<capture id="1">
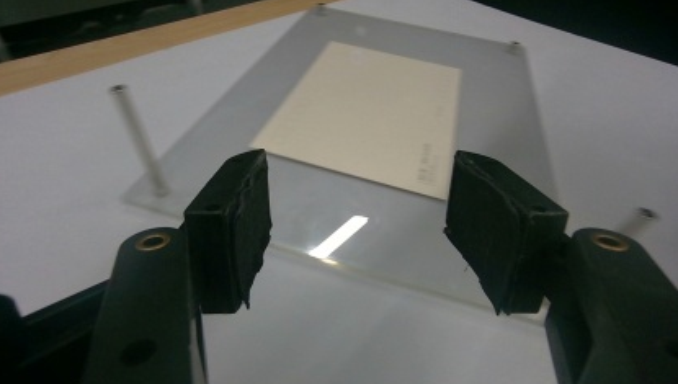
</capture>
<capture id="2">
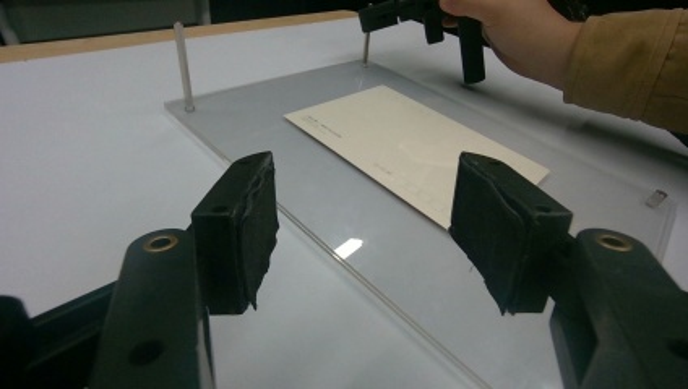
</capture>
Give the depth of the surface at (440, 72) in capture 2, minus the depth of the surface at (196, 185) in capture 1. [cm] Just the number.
22.8

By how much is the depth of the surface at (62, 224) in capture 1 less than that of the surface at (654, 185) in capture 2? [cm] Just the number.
11.9

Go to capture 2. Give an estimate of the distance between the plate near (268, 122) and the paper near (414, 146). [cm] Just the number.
12.2

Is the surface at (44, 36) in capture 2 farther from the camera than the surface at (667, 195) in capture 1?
yes

